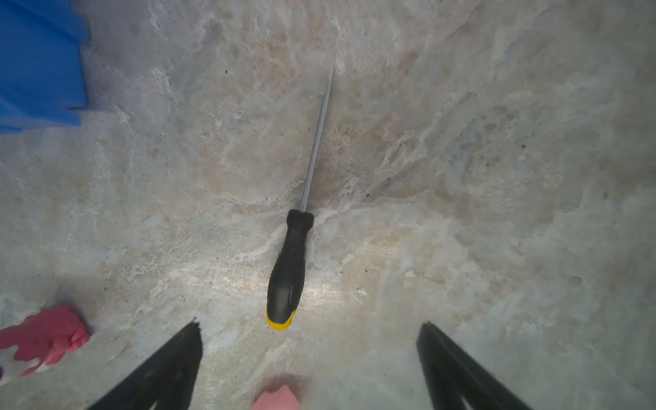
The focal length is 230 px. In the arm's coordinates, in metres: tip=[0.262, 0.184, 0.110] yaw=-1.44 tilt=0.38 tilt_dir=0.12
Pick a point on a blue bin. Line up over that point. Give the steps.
Blue bin: pixel (51, 39)
Spot straight below the gripper: (320, 259)
Offset right in the picture ~ -0.179 m
Offset up in the picture ~ 0.146 m
Picture right, in the arm's axes = (cos(yaw), sin(yaw)) = (cos(-1.44), sin(-1.44)) = (0.130, -0.991)
Picture up, in the arm's axes = (-sin(yaw), cos(yaw)) = (0.991, 0.130)
Move = offset right * picture right + offset up * picture up = -0.179 * (0.130, -0.991) + 0.146 * (0.991, 0.130) = (0.121, 0.196) m
New position = tip + move = (0.262, 0.184) + (0.121, 0.196) = (0.383, 0.380) m
Distance to move = sqrt(0.121**2 + 0.196**2) = 0.230 m
Already lined up (within 0.02 m)? 0.230 >= 0.02, so no
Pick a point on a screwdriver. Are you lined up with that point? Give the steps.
Screwdriver: pixel (285, 281)
Spot straight below the gripper: (320, 259)
Offset right in the picture ~ -0.025 m
Offset up in the picture ~ -0.008 m
Picture right, in the arm's axes = (cos(yaw), sin(yaw)) = (cos(-1.44), sin(-1.44)) = (0.130, -0.991)
Picture up, in the arm's axes = (-sin(yaw), cos(yaw)) = (0.991, 0.130)
Move = offset right * picture right + offset up * picture up = -0.025 * (0.130, -0.991) + (-0.008) * (0.991, 0.130) = (-0.011, 0.024) m
New position = tip + move = (0.262, 0.184) + (-0.011, 0.024) = (0.251, 0.208) m
Distance to move = sqrt((-0.011)**2 + 0.024**2) = 0.026 m
Lined up (within 0.02 m)? 0.026 >= 0.02, so no
